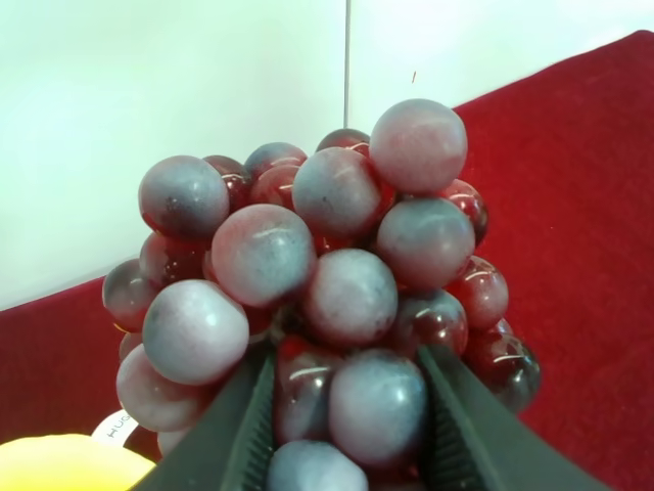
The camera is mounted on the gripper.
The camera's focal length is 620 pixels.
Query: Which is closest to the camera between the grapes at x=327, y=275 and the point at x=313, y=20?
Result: grapes at x=327, y=275
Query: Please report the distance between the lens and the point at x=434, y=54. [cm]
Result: 56.6
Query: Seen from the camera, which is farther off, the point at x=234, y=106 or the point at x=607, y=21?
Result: point at x=607, y=21
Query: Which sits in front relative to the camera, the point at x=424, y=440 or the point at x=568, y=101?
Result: point at x=424, y=440
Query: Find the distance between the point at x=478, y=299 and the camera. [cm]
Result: 12.6
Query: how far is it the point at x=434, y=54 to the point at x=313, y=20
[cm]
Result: 13.9
